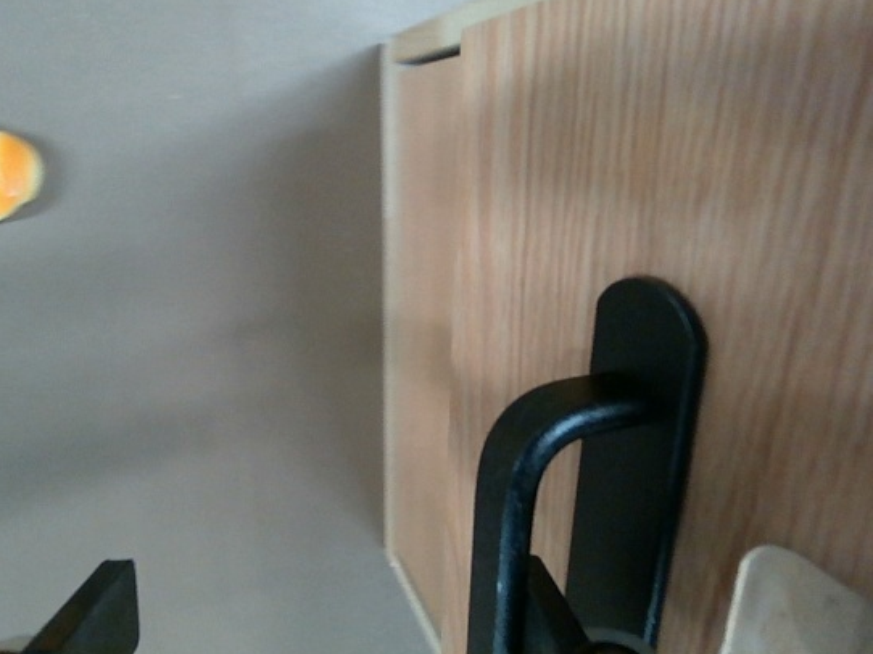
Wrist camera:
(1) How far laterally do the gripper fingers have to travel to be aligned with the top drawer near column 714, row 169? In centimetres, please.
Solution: 8.4cm to the right
